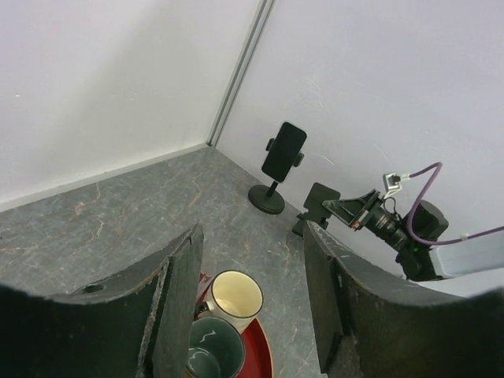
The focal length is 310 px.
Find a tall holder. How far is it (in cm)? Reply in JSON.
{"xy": [284, 157], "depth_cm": 77.2}
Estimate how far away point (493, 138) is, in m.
0.686
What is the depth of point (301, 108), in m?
0.886
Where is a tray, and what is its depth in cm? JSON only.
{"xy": [257, 366], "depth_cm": 50.0}
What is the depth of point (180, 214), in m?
0.712
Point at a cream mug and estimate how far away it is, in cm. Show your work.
Location: (233, 298)
Edge pixels: (209, 287), (256, 315)
Apparent span = sqrt((256 - 209)^2 + (315 - 287)^2) = 55 px
Actual span ≈ 8.4 cm
Distance = focal length * actual span / apparent span = 310 * 8.4 / 55 = 47.3 cm
